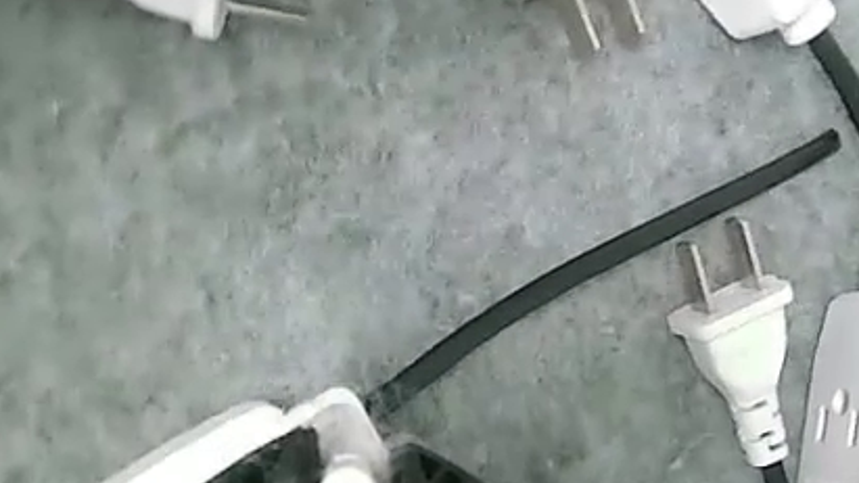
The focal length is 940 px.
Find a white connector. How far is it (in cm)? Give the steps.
Location: (730, 327)
Endpoints: (700, 371), (785, 322)
Size in the image = √((785 − 700)² + (371 − 322)²) = 98 px
Physical size ≈ 2.0 cm
Depth = focal length × physical size / size in the image = 940 × 2.0 / 98 = 19.2 cm
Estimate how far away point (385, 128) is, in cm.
17.9
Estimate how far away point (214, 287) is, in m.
0.169
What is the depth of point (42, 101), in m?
0.159
